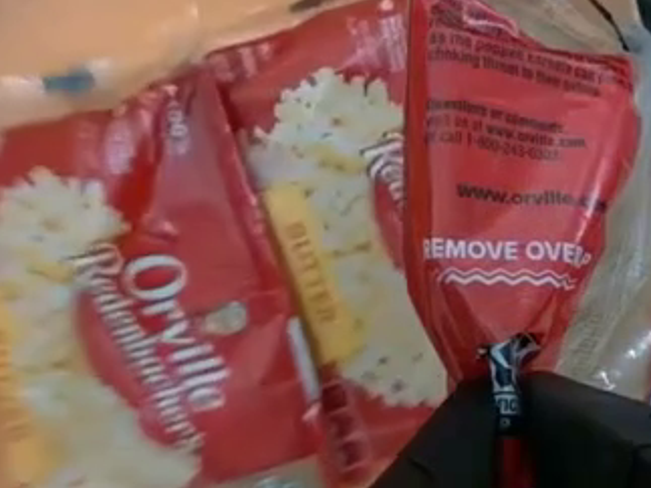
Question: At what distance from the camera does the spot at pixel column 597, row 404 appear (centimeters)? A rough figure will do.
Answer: It's roughly 7 cm from the lens.

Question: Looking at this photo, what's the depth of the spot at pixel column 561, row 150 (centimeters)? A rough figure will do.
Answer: Looks like 11 cm.

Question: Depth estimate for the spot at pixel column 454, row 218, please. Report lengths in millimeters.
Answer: It's 105 mm away.

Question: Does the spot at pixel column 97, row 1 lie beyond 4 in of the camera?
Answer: Yep

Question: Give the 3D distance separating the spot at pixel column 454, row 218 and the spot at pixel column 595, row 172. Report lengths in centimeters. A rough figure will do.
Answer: approx 3 cm

